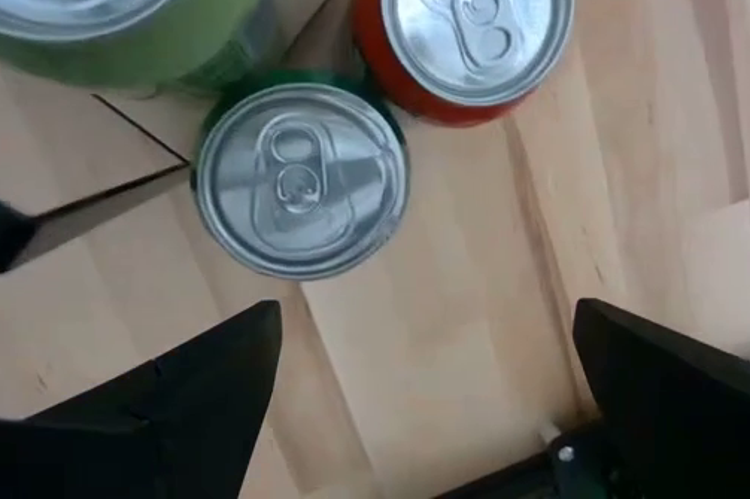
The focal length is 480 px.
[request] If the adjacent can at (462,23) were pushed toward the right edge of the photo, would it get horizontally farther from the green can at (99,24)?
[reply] yes
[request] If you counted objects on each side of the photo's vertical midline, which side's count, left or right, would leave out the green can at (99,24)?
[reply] right
